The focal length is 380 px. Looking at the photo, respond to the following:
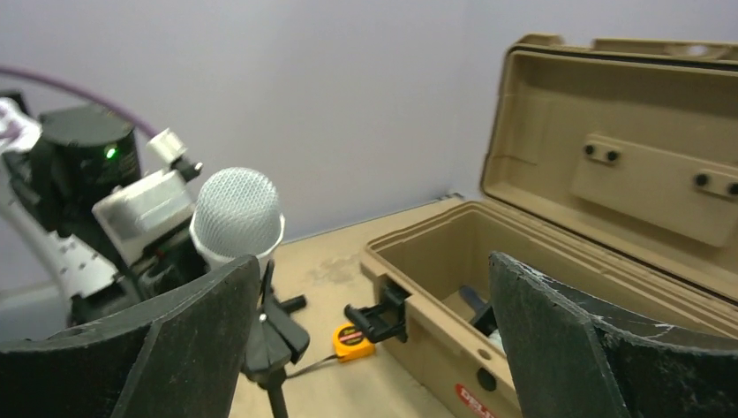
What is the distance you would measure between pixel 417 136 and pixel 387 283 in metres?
0.569

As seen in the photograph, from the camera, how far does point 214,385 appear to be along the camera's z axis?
0.346 ft

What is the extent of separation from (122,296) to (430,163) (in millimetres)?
745

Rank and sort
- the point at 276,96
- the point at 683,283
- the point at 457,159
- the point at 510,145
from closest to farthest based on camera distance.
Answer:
1. the point at 683,283
2. the point at 510,145
3. the point at 276,96
4. the point at 457,159

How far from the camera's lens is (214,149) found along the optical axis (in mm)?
745

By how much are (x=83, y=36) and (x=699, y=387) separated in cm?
77.6

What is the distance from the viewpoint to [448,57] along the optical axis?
901mm

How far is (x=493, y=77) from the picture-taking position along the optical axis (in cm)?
84.0

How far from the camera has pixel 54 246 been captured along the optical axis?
465 mm

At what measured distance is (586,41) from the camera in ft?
2.050

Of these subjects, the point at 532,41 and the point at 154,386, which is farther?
the point at 532,41

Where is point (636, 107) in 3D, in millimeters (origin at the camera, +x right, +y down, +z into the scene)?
(313, -119, 440)

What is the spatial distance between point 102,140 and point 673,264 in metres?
0.570

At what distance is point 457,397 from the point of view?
1.457 feet

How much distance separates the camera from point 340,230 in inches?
34.71

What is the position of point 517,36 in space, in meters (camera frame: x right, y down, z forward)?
(0.294, -0.340, 0.753)

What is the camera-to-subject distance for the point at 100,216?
0.234 metres

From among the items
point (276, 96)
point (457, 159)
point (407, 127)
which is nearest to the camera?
point (276, 96)

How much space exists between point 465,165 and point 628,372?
0.963m

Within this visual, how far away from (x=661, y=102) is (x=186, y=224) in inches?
19.60

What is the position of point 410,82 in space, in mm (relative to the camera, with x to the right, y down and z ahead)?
(96, -289, 881)

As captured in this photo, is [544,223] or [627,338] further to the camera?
[544,223]

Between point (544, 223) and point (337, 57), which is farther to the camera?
point (337, 57)
